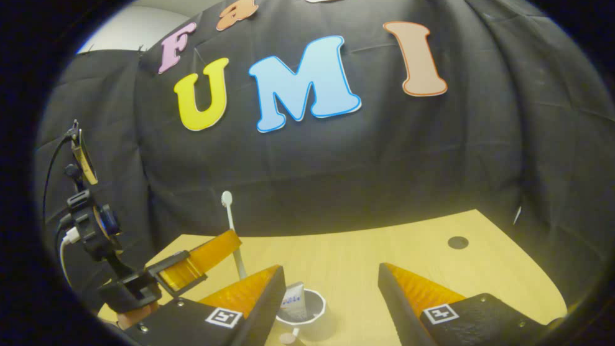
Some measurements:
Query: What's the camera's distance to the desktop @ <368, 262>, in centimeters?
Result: ~38.8 cm
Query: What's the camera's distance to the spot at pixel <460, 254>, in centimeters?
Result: ~31.5 cm
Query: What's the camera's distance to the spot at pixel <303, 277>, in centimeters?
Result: ~38.2 cm
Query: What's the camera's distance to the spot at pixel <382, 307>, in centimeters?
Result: ~25.0 cm
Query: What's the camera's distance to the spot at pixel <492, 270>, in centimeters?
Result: ~22.7 cm
